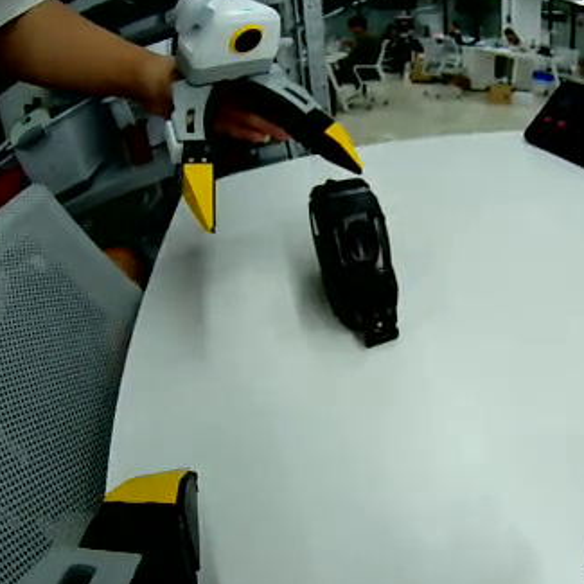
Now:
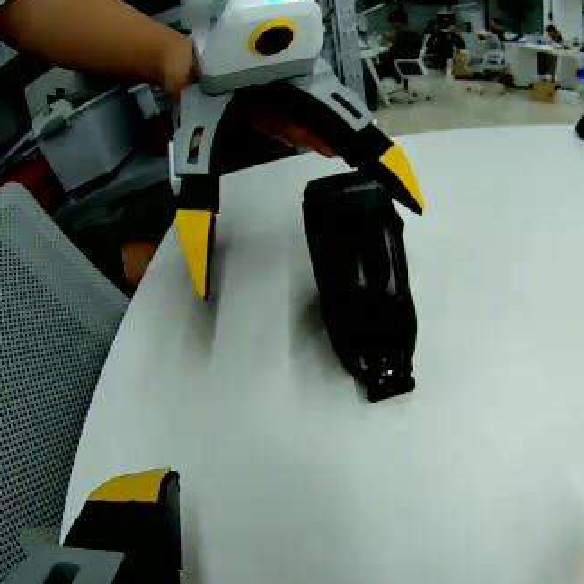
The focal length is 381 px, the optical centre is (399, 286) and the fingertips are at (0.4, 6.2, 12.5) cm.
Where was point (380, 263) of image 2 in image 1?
[372, 244]
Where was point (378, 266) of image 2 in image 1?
[371, 247]
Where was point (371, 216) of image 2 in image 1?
[363, 210]
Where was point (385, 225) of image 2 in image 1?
[375, 216]
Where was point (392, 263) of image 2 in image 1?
[380, 244]
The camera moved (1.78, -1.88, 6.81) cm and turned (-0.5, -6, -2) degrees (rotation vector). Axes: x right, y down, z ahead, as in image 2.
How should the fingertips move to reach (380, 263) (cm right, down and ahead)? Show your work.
In image 1: (372, 244)
Lens distortion: small
With the camera's turn undone = (372, 244) rotated by (0.5, 6, 2) degrees = (413, 240)
Disparity in x = 413 − 380 = 33 px
Pixels from centre = 413 − 399 = 14 px
Depth = (focal length × move right − pixels from centre × move ahead) / disparity = (381 × 1.78 − 14 × 6.81) / 33 = (678.18 − 95.34) / 33 = 582.84 / 33 = 17.7 cm
Right of the camera = (x − centre x) × depth / focal length = (380 − 399) × 17.7 / 381 = -0.9 cm
Down from the camera = (y − centre y) × depth / focal length = (263 − 286) × 17.7 / 381 = -1.1 cm
Offset = (right, down, depth) − fingertips = (-0.9, -1.1, 17.7) − (0.4, 6.2, 12.5) = (-1.3, -7.3, 5.2) cm
Between the fingers? no
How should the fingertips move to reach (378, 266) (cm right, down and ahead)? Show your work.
In image 1: (371, 247)
Lens distortion: small
With the camera's turn undone = (371, 247) rotated by (0.5, 6, 2) degrees = (412, 243)
Disparity in x = 412 − 378 = 34 px
Pixels from centre = 412 − 399 = 13 px
Depth = (focal length × move right − pixels from centre × move ahead) / disparity = (381 × 1.78 − 13 × 6.81) / 34 = (678.18 − 88.53) / 34 = 589.65 / 34 = 17.3 cm
Right of the camera = (x − centre x) × depth / focal length = (378 − 399) × 17.3 / 381 = -1.0 cm
Down from the camera = (y − centre y) × depth / focal length = (266 − 286) × 17.3 / 381 = -0.9 cm
Offset = (right, down, depth) − fingertips = (-1.0, -0.9, 17.3) − (0.4, 6.2, 12.5) = (-1.4, -7.1, 4.8) cm
Between the fingers? no
